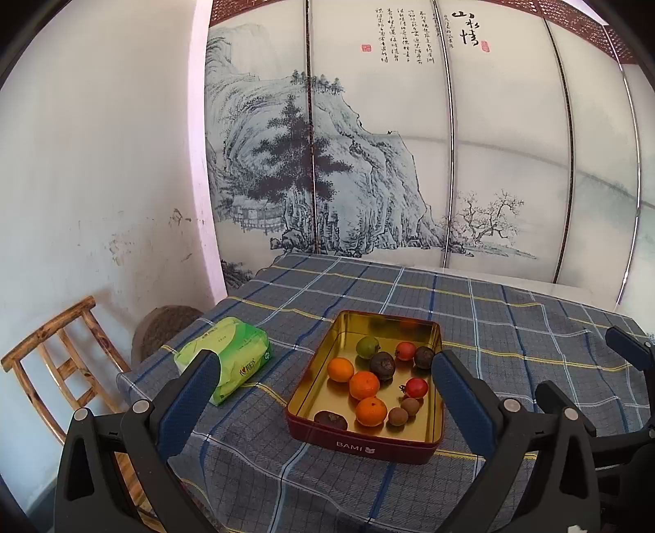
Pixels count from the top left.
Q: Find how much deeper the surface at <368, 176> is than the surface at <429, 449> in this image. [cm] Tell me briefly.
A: Around 62 centimeters, I think.
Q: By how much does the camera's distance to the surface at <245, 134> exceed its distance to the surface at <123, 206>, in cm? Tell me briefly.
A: About 17 centimeters.
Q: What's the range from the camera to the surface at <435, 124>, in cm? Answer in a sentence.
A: That's 68 centimeters.
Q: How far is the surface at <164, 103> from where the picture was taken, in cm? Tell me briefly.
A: 70 centimeters from the camera.
